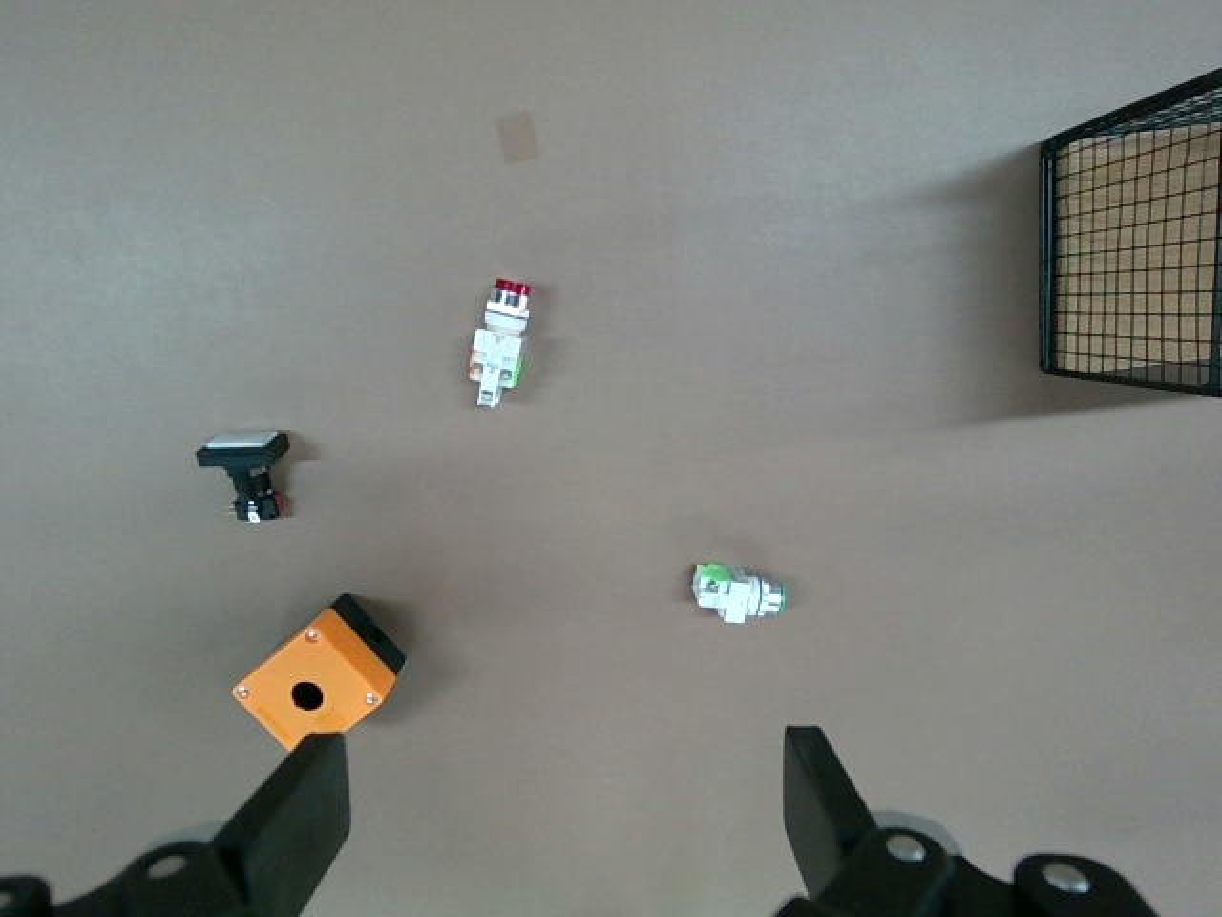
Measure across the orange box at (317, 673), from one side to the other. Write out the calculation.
Physical size: about 7.2 cm
Edge pixels: (289, 641), (359, 722)
Apparent size = sqrt((359 - 289)^2 + (722 - 641)^2) = 107 px
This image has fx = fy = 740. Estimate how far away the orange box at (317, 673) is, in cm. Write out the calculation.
Distance from the camera = focal length * physical size / apparent size = 740 * 7.2 / 107 = 49.8 cm
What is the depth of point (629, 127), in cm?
48.1
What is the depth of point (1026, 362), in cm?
51.7
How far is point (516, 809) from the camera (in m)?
0.587
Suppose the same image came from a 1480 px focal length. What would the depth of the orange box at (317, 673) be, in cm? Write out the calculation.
Distance from the camera = focal length * physical size / apparent size = 1480 * 7.2 / 107 = 99.6 cm
